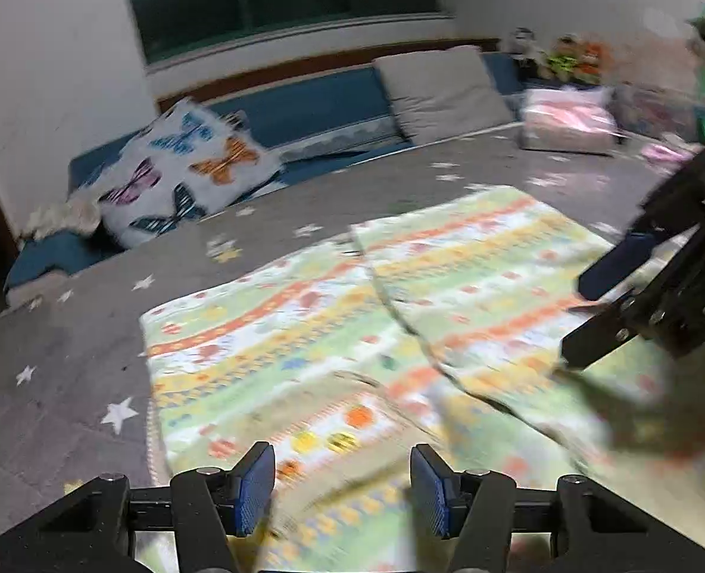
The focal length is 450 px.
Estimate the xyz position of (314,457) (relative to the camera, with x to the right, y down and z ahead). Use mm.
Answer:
(-17, 73, 180)

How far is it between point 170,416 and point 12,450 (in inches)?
4.99

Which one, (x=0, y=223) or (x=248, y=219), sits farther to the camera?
(x=0, y=223)

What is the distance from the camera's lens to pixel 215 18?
212.3 centimetres

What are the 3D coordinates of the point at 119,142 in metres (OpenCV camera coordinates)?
(-0.904, -0.595, 1.509)

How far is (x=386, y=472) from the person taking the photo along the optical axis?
16.7cm

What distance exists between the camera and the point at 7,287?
887mm

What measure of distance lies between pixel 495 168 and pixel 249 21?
7.841 feet

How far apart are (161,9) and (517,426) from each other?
8.735ft

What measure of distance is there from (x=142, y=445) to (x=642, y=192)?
0.483 meters

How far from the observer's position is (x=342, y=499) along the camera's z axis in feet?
0.516

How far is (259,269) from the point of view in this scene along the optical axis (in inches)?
13.58

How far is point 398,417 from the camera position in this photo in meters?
0.195

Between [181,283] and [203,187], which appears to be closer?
[181,283]

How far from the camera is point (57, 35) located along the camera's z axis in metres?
1.275

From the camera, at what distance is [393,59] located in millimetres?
1829

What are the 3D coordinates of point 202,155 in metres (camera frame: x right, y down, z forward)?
(-0.498, -0.455, 1.394)

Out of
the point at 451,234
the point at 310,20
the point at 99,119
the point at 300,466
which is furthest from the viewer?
the point at 310,20

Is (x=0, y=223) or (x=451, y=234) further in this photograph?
(x=0, y=223)

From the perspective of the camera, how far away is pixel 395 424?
0.628 ft

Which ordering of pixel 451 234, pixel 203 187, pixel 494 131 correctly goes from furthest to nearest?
pixel 203 187 → pixel 494 131 → pixel 451 234

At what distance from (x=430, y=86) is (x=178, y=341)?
1905mm

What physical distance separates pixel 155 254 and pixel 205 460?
0.295 metres
